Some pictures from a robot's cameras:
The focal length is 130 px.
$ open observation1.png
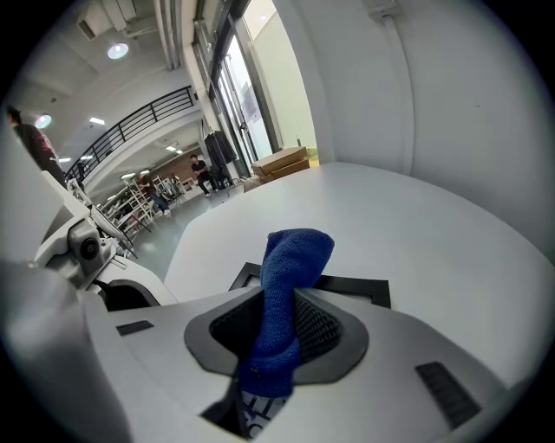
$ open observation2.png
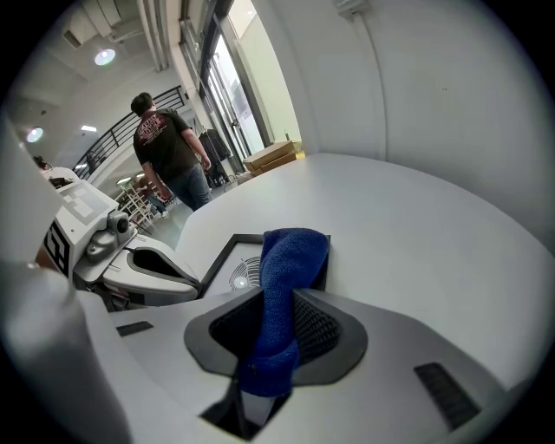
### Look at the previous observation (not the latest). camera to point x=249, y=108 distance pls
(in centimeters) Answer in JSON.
{"estimate_cm": 136.1}

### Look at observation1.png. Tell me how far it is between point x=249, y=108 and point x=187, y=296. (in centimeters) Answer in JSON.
{"estimate_cm": 200.1}

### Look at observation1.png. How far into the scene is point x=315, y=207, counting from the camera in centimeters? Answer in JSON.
{"estimate_cm": 24.0}

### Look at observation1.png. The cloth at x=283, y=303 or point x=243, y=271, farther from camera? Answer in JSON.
{"estimate": "point x=243, y=271"}

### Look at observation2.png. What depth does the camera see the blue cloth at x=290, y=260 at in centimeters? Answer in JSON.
{"estimate_cm": 10.8}

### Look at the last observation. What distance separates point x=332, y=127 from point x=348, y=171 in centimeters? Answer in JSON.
{"estimate_cm": 25.8}

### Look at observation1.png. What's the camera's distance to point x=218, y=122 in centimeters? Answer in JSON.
{"estimate_cm": 281.4}

